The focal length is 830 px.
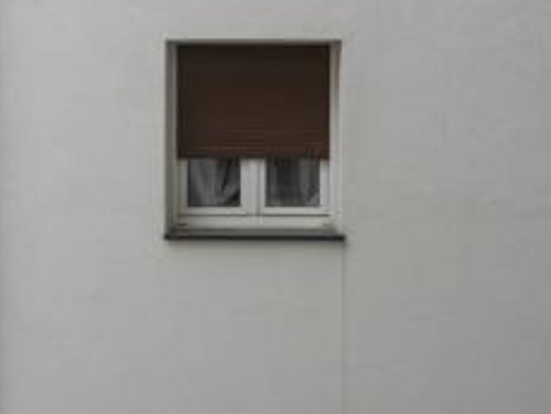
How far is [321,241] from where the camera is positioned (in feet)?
14.8

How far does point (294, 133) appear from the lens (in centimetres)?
462

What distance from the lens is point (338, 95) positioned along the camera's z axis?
15.0 ft

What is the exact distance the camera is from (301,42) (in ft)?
14.7

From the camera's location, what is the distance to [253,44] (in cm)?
455

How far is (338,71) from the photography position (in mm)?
4573

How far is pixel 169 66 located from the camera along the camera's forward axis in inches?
179

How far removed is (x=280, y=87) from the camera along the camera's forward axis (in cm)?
460
